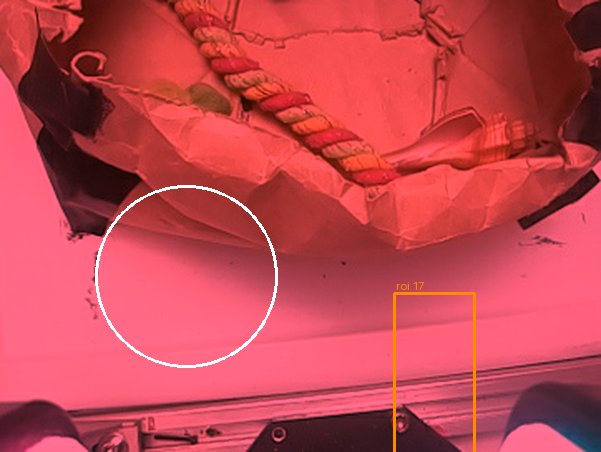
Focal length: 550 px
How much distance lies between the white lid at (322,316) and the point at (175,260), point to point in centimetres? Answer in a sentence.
Going straight from the white lid at (322,316) to the point at (175,260) covers 8.4 centimeters.
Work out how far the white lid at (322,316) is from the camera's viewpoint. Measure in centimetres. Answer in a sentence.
In this image, the depth of the white lid at (322,316) is roughly 28.7 centimeters.
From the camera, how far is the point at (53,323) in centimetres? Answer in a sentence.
Measured from the camera, the point at (53,323) is 28.6 centimeters away.
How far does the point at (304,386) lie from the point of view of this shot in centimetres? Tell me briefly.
The point at (304,386) sits 28.3 centimeters from the camera.
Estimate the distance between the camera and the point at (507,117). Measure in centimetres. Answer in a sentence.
The camera's distance to the point at (507,117) comes out to 27.3 centimeters.
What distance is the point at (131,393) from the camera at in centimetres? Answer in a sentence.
The point at (131,393) has a depth from the camera of 28.2 centimeters.
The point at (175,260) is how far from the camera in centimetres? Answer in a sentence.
From the lens, the point at (175,260) is about 29.0 centimeters away.
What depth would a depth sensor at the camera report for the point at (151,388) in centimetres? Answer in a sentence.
The camera sees the point at (151,388) at a depth of 28.2 centimeters.
